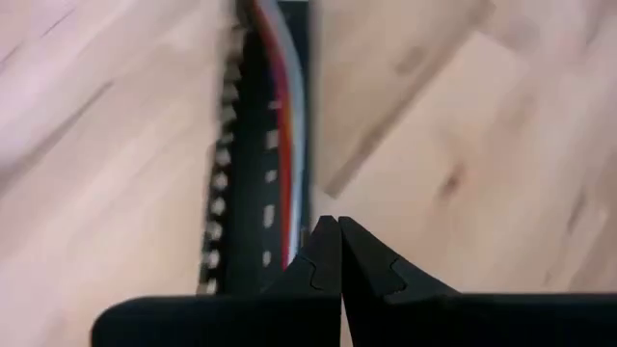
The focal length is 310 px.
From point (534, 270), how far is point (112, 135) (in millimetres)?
284

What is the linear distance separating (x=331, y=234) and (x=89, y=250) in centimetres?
17.6

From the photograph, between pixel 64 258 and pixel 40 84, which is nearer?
pixel 64 258

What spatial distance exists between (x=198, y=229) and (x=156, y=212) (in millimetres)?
29

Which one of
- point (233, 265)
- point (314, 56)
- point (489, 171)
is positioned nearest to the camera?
point (233, 265)

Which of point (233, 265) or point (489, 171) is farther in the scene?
point (489, 171)

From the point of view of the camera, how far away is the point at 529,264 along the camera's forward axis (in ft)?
0.615

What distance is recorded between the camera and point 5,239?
0.189 meters

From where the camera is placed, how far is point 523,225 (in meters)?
0.194

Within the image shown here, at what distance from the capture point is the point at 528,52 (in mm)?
233

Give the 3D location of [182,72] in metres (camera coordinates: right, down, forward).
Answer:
(-0.093, -0.076, 0.226)

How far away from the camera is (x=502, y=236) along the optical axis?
0.631 ft

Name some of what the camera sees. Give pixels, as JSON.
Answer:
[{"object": "black slotted cable tray", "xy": [253, 183]}, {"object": "cables", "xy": [285, 106]}]

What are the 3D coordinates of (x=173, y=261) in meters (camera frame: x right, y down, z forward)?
(-0.083, 0.051, 0.186)

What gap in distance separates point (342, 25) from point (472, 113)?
4.59 inches

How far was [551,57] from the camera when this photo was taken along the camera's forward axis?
232 mm

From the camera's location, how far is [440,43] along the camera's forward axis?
235 millimetres

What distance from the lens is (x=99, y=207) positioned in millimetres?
196
